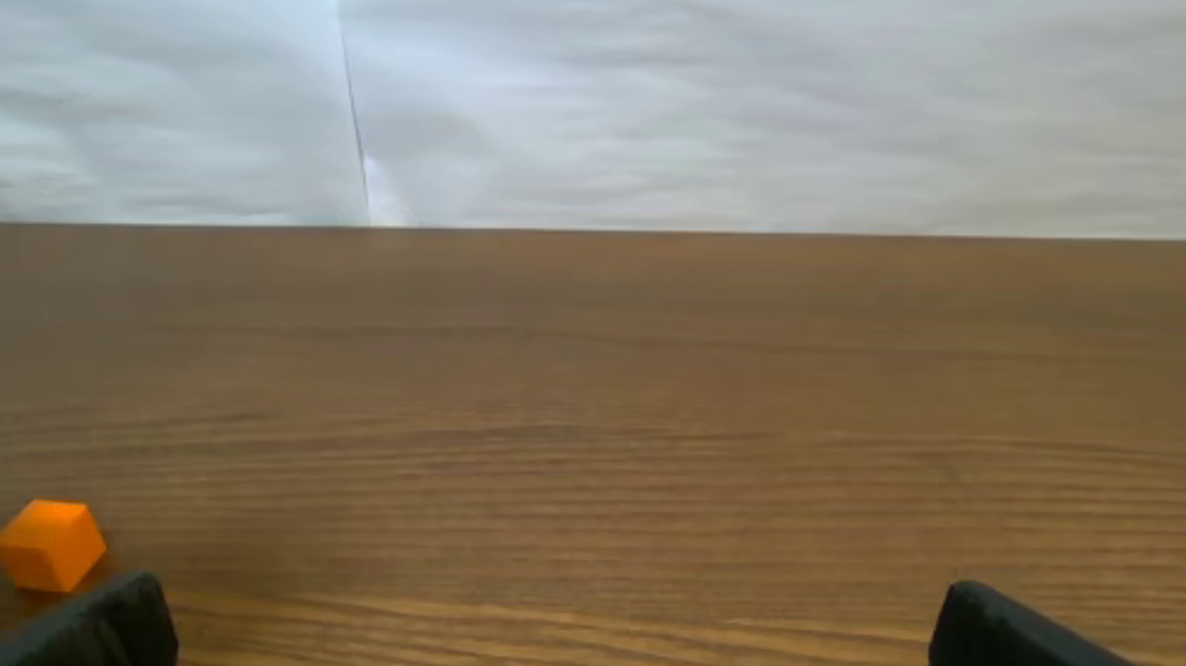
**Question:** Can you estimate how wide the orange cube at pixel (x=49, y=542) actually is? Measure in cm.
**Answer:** About 4.3 cm, judging by the image.

